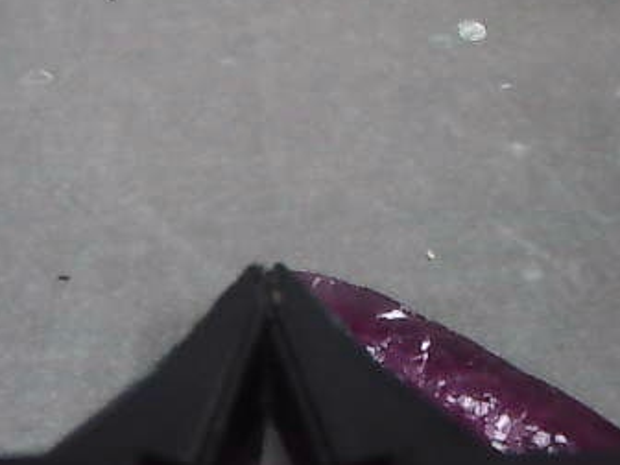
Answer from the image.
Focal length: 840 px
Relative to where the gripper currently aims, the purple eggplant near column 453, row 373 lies 0.047 meters right and 0.063 meters down.
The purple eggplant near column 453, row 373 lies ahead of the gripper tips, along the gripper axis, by 0.072 meters.
